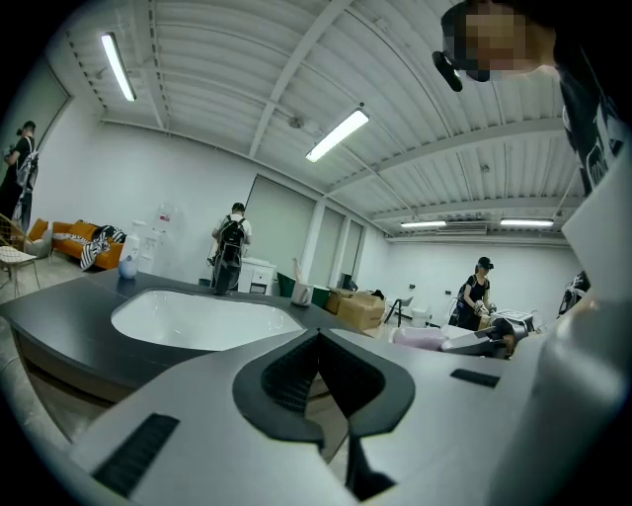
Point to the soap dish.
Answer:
[421,338]

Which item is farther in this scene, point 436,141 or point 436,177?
point 436,177

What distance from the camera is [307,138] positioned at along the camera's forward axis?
2.168m

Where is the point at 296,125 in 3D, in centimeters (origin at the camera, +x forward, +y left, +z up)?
(155.2, 25.0, 162.3)

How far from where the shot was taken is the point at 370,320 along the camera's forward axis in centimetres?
261.9

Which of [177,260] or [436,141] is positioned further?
[177,260]

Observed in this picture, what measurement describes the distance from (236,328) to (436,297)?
4.920 meters

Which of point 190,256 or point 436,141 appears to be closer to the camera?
point 436,141

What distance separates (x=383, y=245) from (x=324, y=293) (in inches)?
117.66

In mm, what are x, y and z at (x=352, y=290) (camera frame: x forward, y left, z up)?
(4104, -1017, -1086)

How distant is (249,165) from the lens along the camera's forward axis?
275.7 cm

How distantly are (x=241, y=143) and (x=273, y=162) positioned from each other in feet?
2.527

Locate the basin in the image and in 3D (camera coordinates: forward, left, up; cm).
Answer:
(197, 318), at (29.7, 30.0, -16.8)

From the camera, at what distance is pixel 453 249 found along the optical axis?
3.343 meters

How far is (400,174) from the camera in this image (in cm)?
240.4

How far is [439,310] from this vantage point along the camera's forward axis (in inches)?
129.45

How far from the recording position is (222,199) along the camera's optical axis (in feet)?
8.347

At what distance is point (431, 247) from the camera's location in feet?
12.780

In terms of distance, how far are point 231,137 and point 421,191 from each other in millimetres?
4043
